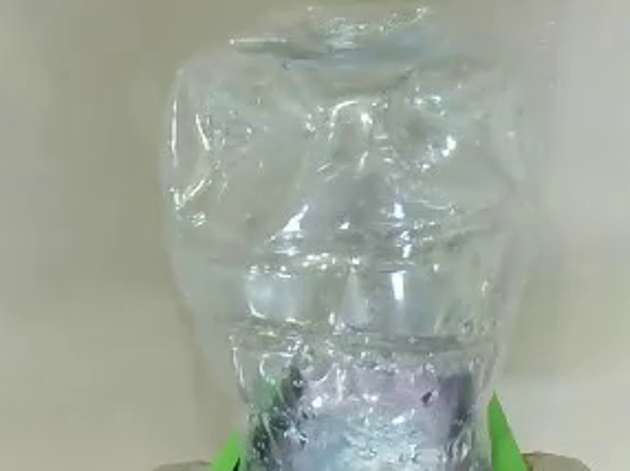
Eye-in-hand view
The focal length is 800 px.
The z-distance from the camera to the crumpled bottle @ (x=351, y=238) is 12 centimetres.
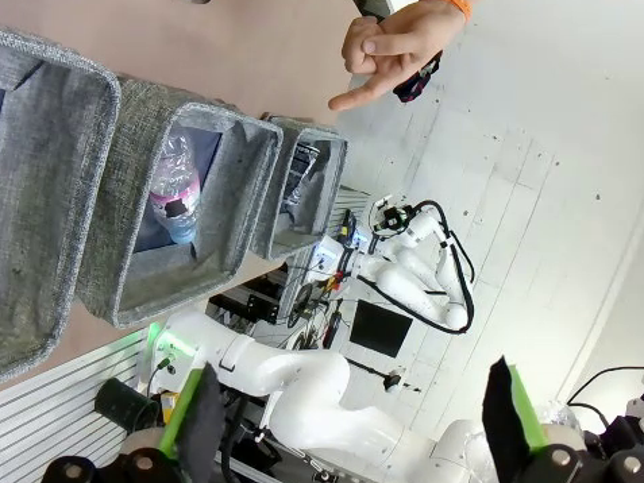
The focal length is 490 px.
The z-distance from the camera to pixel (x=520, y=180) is 351 centimetres.
